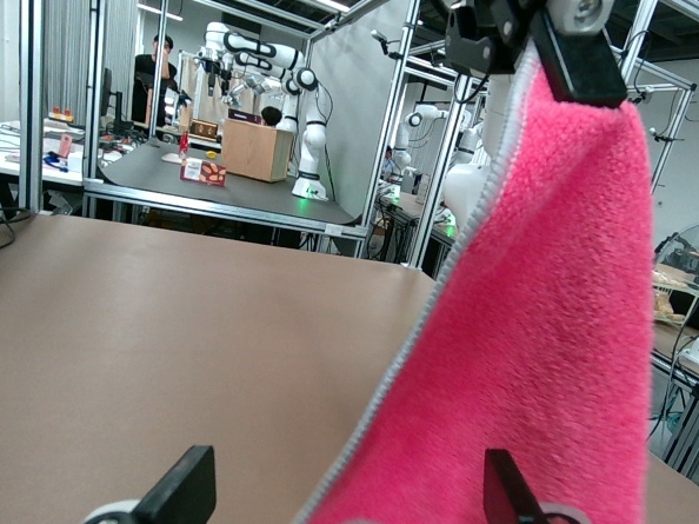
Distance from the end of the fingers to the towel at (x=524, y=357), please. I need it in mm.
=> The fingertips are 122 mm from the towel.
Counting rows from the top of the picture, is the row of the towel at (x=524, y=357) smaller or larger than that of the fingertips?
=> The row number is smaller for the towel at (x=524, y=357).
